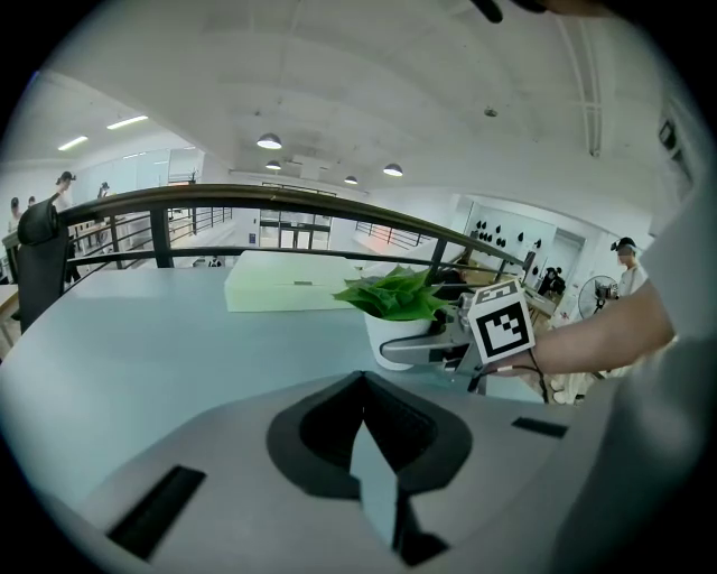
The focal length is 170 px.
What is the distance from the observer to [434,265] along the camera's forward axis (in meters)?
1.066

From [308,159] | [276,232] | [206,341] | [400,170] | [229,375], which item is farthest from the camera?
[276,232]

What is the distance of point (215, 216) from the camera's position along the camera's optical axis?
427.4 cm

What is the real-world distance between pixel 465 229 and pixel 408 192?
7.718 ft

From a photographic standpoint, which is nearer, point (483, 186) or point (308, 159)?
point (483, 186)

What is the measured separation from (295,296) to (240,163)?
7749mm

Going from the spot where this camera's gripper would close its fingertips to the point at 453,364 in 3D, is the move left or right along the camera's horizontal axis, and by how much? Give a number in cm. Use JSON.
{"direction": "right", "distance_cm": 11.7}

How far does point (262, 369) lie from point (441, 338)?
251 millimetres

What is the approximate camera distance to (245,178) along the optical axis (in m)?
5.327

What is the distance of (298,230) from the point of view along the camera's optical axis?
25.955ft

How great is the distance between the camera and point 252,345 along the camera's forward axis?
0.244 metres

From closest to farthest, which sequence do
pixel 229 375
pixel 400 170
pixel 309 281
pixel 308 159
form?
pixel 229 375, pixel 309 281, pixel 400 170, pixel 308 159

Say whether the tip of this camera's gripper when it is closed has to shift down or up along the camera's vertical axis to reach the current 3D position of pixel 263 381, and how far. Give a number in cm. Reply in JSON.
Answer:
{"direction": "down", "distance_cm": 7.4}

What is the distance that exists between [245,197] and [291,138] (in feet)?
21.269

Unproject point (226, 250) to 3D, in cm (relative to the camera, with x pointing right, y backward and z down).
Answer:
(-52.0, -56.1, -15.1)

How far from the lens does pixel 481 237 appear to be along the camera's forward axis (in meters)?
4.808

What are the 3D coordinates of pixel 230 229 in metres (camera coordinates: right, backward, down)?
(-4.966, -5.429, -2.305)

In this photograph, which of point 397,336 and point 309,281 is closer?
point 397,336

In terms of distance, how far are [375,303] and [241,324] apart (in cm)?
25.3

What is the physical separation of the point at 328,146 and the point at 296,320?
682.0 centimetres

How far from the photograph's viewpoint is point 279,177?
577.0 centimetres

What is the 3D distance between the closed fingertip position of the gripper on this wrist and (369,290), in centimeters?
13.7

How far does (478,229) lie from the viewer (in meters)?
4.831

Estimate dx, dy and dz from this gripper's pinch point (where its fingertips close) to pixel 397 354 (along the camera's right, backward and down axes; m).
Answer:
(0.042, -0.099, 0.033)

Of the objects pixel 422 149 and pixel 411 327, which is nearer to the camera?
pixel 411 327

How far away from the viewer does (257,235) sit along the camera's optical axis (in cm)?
690.0

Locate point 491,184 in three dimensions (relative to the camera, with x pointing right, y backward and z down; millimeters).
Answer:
(2964, -2845, -2335)
